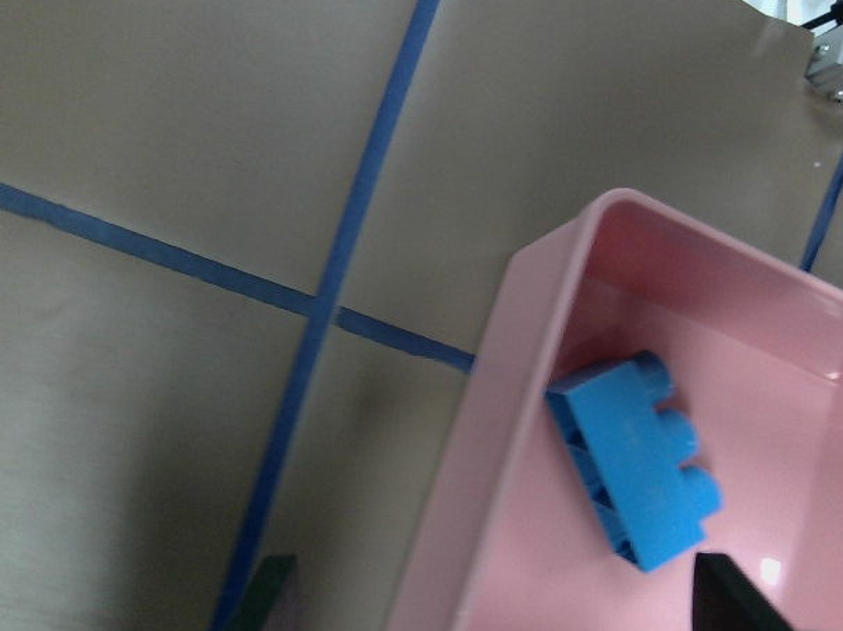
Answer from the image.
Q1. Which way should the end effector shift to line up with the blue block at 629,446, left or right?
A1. Right.

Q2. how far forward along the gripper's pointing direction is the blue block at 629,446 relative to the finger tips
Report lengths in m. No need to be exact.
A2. Approximately 0.14 meters.

